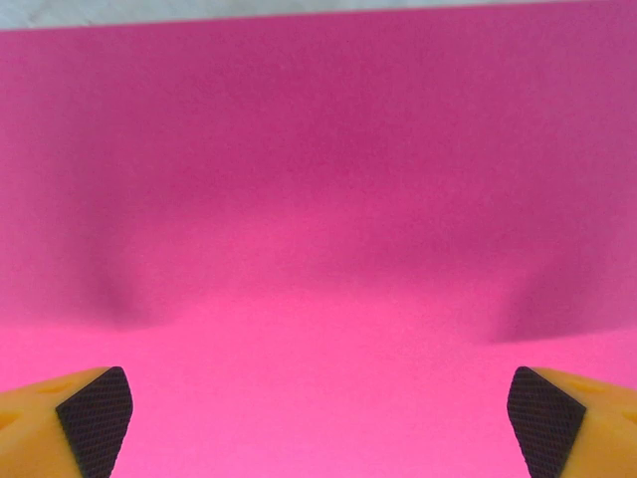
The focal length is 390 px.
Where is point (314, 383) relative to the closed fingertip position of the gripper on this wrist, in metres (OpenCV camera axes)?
(-0.001, 0.007, 0.021)

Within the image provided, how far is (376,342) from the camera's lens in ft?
0.35

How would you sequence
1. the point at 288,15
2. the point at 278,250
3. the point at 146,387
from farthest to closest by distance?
the point at 146,387 → the point at 278,250 → the point at 288,15

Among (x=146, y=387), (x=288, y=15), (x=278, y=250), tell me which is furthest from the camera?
(x=146, y=387)

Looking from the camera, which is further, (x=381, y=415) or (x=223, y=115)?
(x=381, y=415)

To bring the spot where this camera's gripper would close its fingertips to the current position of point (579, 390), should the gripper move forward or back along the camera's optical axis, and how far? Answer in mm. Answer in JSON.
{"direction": "back", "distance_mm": 17}

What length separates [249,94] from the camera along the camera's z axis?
8.2 centimetres

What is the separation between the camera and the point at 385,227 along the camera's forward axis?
0.09 meters

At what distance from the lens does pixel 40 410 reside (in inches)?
2.73

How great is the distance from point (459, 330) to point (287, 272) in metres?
0.05

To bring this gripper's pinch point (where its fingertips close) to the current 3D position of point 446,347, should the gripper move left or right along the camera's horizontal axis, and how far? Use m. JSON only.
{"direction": "right", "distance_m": 0.035}

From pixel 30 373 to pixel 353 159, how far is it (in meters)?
0.12

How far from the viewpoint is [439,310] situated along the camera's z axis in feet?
0.33

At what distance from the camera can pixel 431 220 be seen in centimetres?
9.2

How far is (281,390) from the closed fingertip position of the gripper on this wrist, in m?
0.03

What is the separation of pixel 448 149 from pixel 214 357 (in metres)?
0.08

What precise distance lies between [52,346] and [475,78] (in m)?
0.13

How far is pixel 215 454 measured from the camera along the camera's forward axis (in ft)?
0.42

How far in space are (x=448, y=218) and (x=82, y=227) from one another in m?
0.09

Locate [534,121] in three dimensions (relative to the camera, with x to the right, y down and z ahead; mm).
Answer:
(47, -25, 82)

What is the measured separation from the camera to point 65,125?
0.282 ft

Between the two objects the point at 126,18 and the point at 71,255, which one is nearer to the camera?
the point at 126,18

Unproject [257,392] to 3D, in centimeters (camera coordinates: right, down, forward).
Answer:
(-1.7, 4.5, 11.6)

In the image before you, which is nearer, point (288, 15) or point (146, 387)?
point (288, 15)

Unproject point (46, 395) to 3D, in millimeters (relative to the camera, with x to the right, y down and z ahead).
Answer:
(-52, 30, 75)

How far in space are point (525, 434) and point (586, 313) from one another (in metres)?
0.04

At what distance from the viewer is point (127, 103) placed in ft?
0.28
